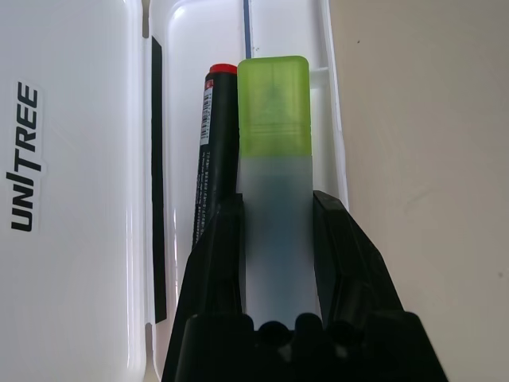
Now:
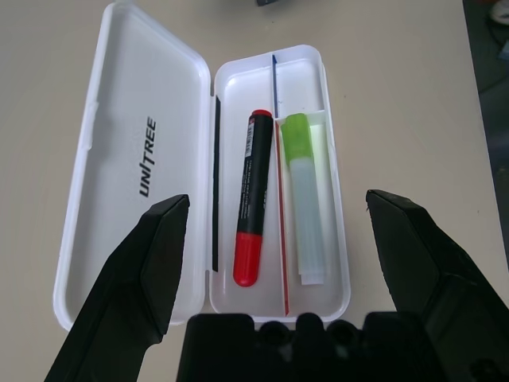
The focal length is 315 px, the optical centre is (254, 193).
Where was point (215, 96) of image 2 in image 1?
[151, 38]
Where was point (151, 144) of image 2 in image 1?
[31, 134]
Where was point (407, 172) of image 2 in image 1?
[451, 174]
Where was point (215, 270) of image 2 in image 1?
[161, 318]
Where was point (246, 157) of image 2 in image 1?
[202, 146]
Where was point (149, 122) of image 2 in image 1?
[23, 92]
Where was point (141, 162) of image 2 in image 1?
[11, 171]
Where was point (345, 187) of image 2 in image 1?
[354, 194]
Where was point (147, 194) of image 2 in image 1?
[29, 227]
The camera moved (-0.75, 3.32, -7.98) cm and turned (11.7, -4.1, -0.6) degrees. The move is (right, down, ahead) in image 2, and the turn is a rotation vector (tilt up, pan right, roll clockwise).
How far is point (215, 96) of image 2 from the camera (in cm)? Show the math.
Match in image 1: (151, 38)
Lens distortion: small
With the camera's turn undone = (151, 38) rotated by (-11.7, 4.1, 0.6) degrees = (183, 113)
Disparity in x = 183 − 215 = -32 px
Pixels from centre = 183 − 254 = -71 px
Depth = (focal length × move right − pixels from centre × move ahead) ÷ disparity = (315 × (-0.75) − (-71) × (-7.98)) ÷ (-32) = (-236.25 − 566.58) ÷ (-32) = -802.83 ÷ (-32) = 25.1 cm
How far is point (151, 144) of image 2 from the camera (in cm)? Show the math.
Match in image 1: (31, 134)
Lens distortion: small
With the camera's turn undone = (31, 134) rotated by (-11.7, 4.1, 0.6) degrees = (67, 198)
Disparity in x = 67 − 151 = -84 px
Pixels from centre = 67 − 254 = -187 px
Depth = (focal length × move right − pixels from centre × move ahead) ÷ disparity = (315 × (-0.75) − (-187) × (-7.98)) ÷ (-84) = (-236.25 − 1492.26) ÷ (-84) = -1728.51 ÷ (-84) = 20.6 cm
